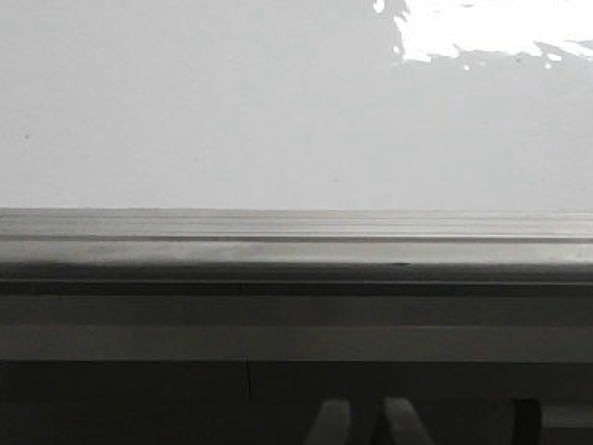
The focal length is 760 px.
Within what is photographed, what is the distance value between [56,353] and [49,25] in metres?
0.114

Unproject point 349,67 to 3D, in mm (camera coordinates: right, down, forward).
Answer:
(18, -51, 253)

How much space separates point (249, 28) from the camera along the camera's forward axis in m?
0.259

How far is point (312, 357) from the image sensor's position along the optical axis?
10.81 inches

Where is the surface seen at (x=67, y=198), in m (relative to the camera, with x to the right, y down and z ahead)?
(-0.072, -0.008, 0.253)

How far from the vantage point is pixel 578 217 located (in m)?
0.237

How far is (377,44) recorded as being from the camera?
25.4 centimetres

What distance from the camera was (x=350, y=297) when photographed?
246 mm

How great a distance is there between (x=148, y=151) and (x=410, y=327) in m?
0.104

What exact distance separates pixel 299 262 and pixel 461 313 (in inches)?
2.29

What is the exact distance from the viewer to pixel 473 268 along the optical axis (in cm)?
23.2

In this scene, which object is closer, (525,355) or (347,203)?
(347,203)

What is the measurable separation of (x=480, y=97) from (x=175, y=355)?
0.459 ft

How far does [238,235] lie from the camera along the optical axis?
0.245 m

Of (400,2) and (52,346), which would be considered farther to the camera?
(52,346)

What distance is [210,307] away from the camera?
254 mm

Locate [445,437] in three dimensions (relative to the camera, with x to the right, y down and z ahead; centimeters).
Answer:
(6.4, 9.2, 32.3)

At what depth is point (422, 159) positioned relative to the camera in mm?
245

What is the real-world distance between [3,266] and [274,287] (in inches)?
3.22

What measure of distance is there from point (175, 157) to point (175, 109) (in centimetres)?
1.6

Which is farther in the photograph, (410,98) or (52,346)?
(52,346)
